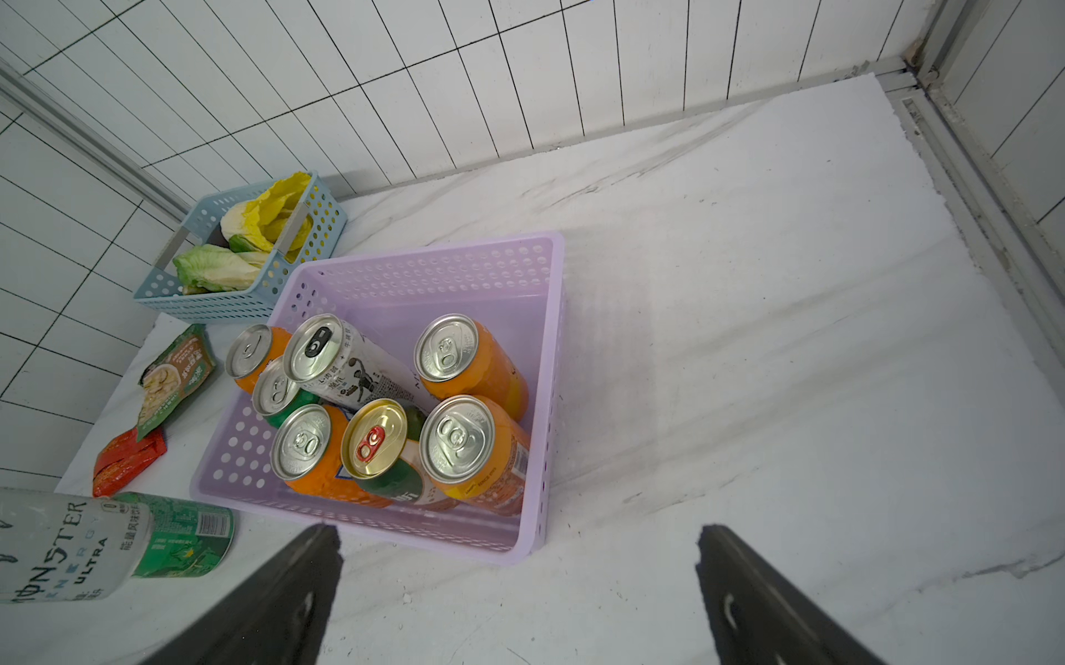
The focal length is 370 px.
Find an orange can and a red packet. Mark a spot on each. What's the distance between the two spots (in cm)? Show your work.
Orange can: at (475, 444), depth ≈ 24.0 cm
Red packet: at (127, 455), depth ≈ 51.6 cm
Difference in the image plane ≈ 52.1 cm
Depth difference = 51.6 - 24.0 = 27.6 cm
Total distance = √(difference in the image plane² + depth difference²) = √(52.1² + 27.6²) = 59.0 cm
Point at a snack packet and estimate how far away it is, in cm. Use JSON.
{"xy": [183, 366], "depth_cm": 56.3}
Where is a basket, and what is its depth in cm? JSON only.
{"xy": [249, 303], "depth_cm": 50.6}
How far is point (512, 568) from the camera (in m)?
0.304
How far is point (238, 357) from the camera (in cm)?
36.2
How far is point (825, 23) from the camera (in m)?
0.417
